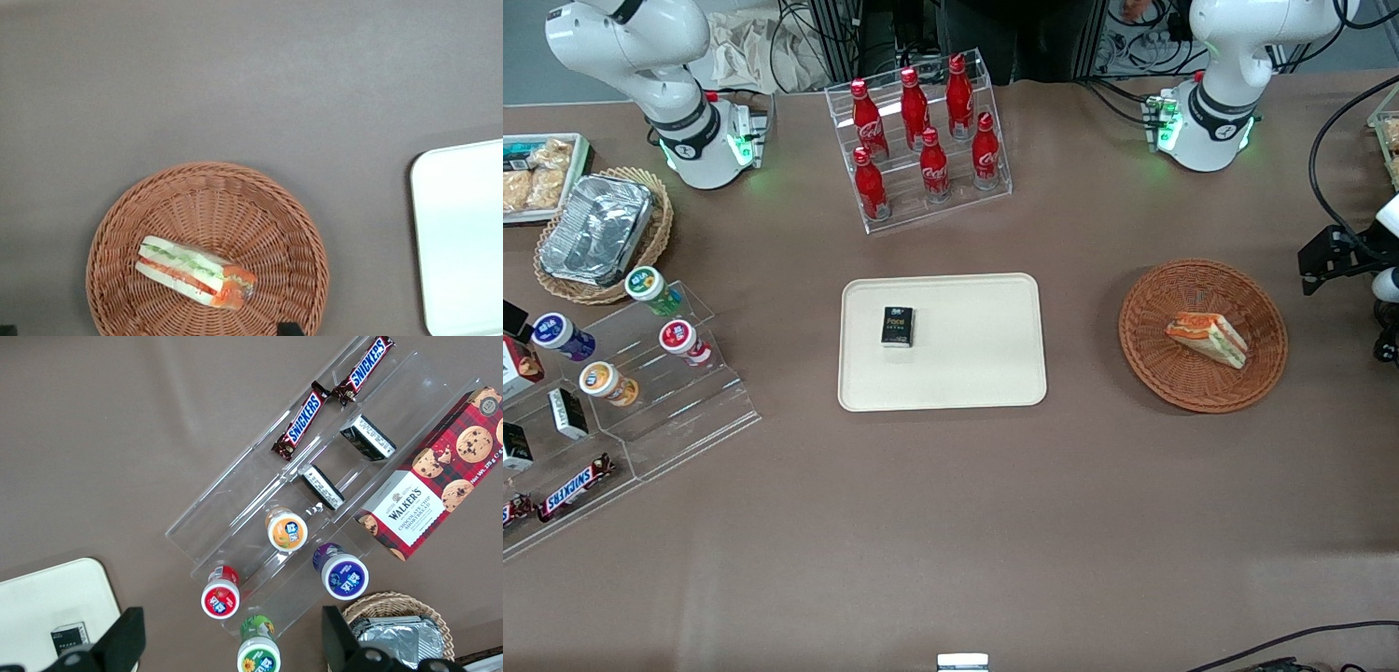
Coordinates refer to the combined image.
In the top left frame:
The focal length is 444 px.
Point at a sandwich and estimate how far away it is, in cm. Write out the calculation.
Position in the image: (195, 271)
Edge pixels: (184, 296), (204, 253)
Apparent size = sqrt((204 - 184)^2 + (296 - 253)^2) = 47 px
Real size: about 5.1 cm
Depth = focal length * real size / apparent size = 444 * 5.1 / 47 = 48.2 cm
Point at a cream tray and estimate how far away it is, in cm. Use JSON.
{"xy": [496, 247], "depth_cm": 58.5}
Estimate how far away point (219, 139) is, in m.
0.570
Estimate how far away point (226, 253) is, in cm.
57.1
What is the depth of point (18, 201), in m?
0.576
